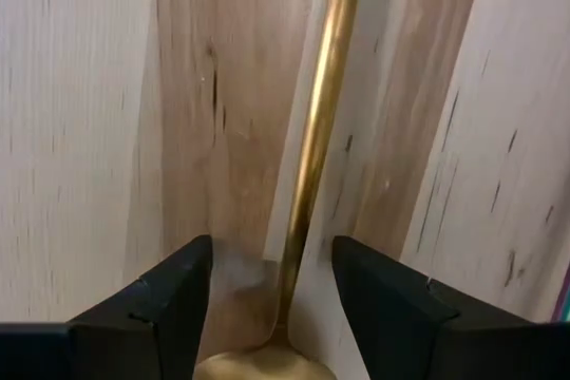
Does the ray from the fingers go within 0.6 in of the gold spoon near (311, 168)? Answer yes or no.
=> No
